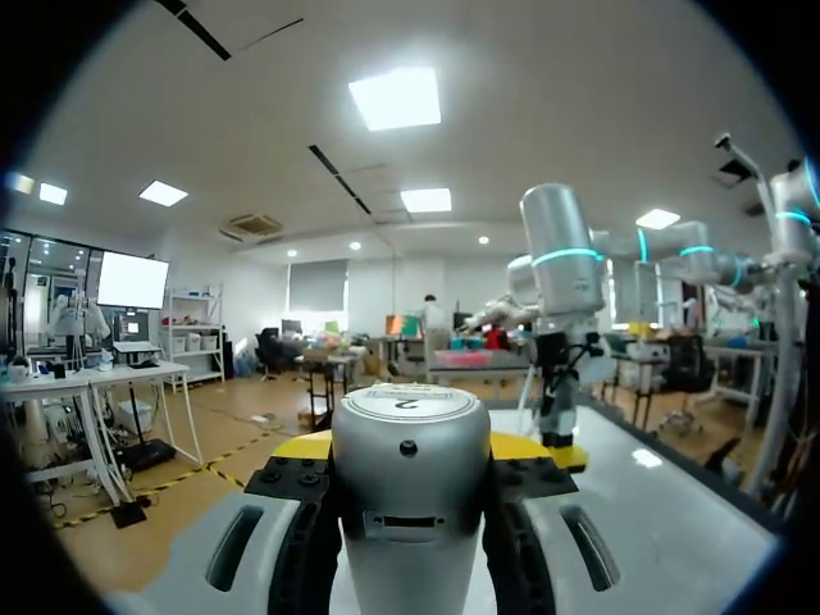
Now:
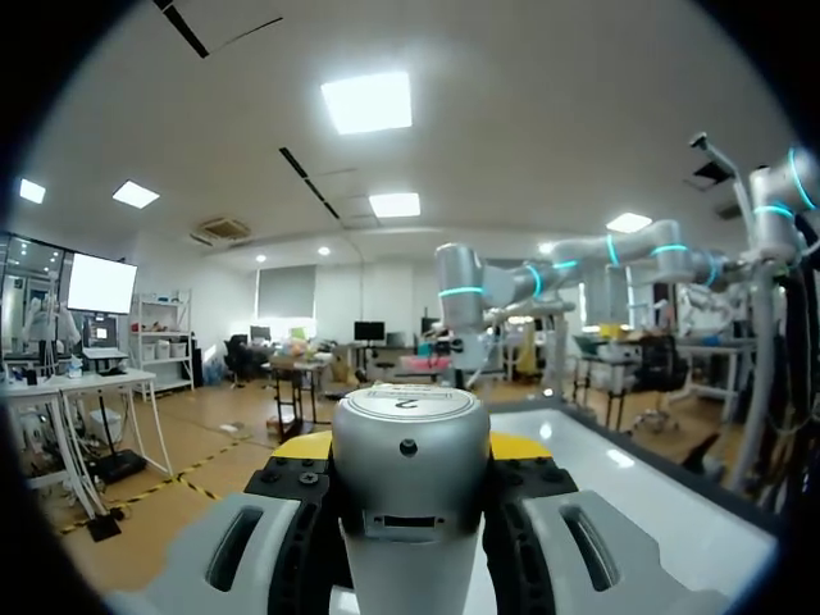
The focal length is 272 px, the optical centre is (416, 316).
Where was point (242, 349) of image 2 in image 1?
[273, 341]
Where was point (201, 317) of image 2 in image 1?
[232, 310]
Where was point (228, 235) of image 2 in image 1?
[259, 230]
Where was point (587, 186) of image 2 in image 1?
[616, 181]
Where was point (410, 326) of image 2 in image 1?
[443, 320]
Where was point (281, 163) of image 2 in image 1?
[310, 160]
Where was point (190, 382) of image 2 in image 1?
[220, 374]
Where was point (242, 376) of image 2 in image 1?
[273, 368]
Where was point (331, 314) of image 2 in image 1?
[362, 308]
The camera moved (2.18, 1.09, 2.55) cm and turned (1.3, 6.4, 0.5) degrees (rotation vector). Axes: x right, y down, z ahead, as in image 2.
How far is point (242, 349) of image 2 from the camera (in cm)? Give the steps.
In image 1: (273, 341)
Lens distortion: too large to triangulate
Depth by eye ≈ 452.4 cm
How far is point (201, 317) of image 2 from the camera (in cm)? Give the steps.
In image 1: (232, 310)
Lens distortion: too large to triangulate
Depth by eye ≈ 398.5 cm
